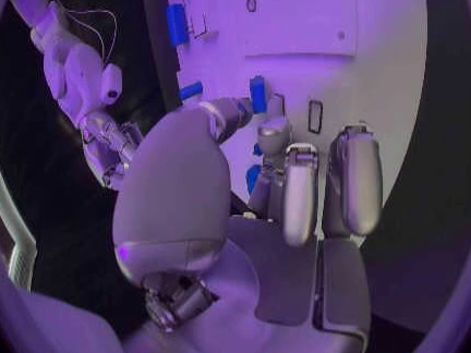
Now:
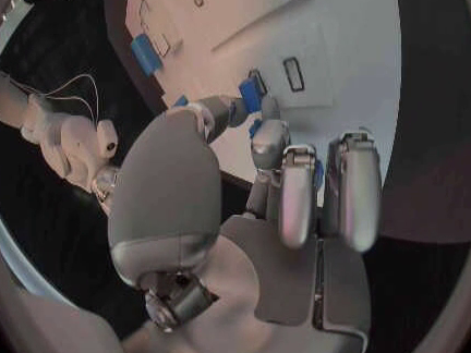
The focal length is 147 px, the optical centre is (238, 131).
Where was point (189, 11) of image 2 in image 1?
[237, 10]
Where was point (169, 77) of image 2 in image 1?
[191, 59]
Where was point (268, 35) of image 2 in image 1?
[304, 72]
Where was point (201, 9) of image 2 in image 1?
[250, 14]
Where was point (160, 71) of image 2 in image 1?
[185, 48]
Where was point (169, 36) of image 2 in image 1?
[208, 21]
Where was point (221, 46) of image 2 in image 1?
[256, 58]
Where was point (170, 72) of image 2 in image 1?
[195, 54]
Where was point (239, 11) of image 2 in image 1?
[286, 37]
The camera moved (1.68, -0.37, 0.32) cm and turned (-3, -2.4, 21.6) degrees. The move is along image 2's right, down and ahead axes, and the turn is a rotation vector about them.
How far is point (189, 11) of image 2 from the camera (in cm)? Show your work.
Same point in image 1: (237, 10)
Lens distortion: too large to triangulate
Estimated depth ≈ 13.1 cm
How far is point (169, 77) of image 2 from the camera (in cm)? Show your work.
Same point in image 1: (191, 59)
Lens distortion: too large to triangulate
Estimated depth ≈ 25.9 cm
